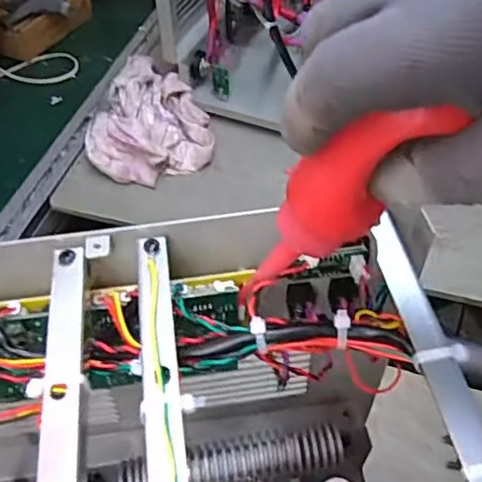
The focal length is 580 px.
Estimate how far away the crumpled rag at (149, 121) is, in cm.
75.5
